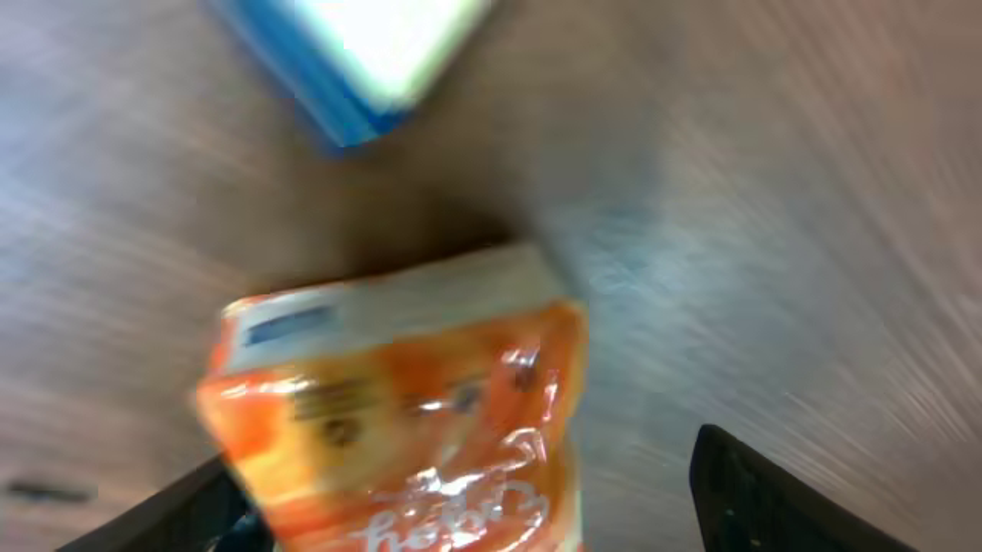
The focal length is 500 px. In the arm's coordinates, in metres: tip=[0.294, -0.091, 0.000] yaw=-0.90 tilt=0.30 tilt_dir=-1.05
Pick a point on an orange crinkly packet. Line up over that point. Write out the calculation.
Orange crinkly packet: pixel (408, 407)
Going straight down, the gripper lands at: (485, 453)
Gap right in the image: about -0.014 m
Gap up in the image: about 0.025 m
Image right, in the arm's axes = (cos(yaw), sin(yaw)) = (cos(-0.90), sin(-0.90)) = (0.622, -0.783)
Image up, in the arm's axes = (-sin(yaw), cos(yaw)) = (0.783, 0.622)
Move = gap right * image right + gap up * image up = -0.014 * (0.622, -0.783) + 0.025 * (0.783, 0.622) = (0.011, 0.027) m
Goal = tip + move = (0.294, -0.091) + (0.011, 0.027) = (0.305, -0.064) m
Distance to move = sqrt(0.011^2 + 0.027^2) = 0.029 m
Lined up already (within 0.02 m)? 0.029 >= 0.02, so no
